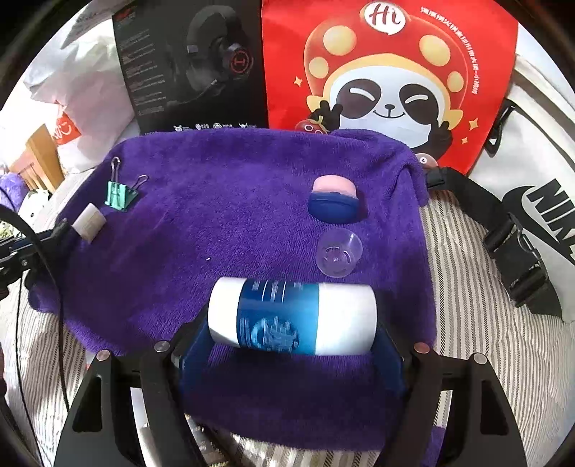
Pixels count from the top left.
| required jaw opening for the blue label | 3.4cm |
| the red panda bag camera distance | 11.9cm |
